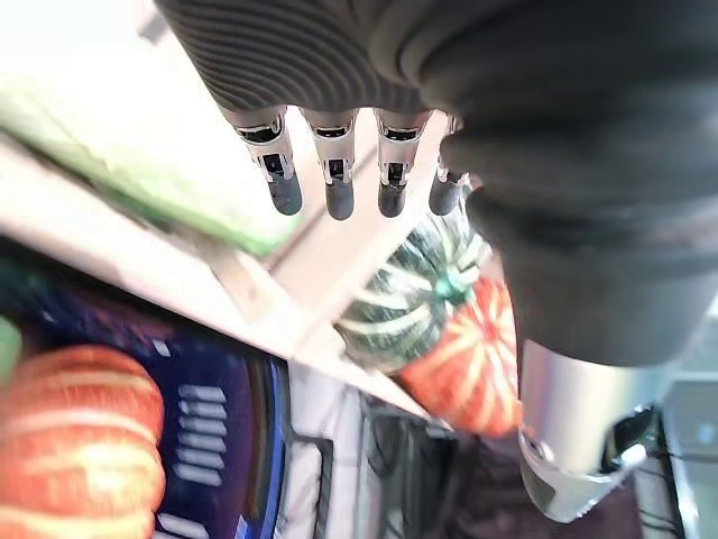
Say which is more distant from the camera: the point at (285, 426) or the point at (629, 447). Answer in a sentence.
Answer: The point at (285, 426) lies farther out.
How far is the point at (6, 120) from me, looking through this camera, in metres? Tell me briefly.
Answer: Maybe 0.140 meters.
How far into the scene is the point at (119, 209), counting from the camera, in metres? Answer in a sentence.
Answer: The camera is 0.180 meters from the point at (119, 209).
